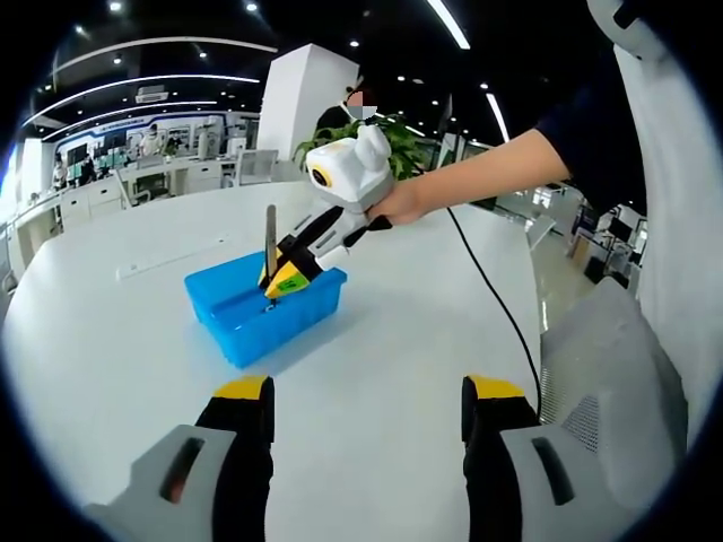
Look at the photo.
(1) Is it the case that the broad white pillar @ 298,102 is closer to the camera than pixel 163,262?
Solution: No
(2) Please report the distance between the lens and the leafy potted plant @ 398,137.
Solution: 64.9 centimetres
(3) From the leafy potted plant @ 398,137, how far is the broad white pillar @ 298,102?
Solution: 269.2 centimetres
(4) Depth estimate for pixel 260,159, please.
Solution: 216.4 centimetres
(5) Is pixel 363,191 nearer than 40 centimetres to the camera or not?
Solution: Yes
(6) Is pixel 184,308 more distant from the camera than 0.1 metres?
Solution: Yes
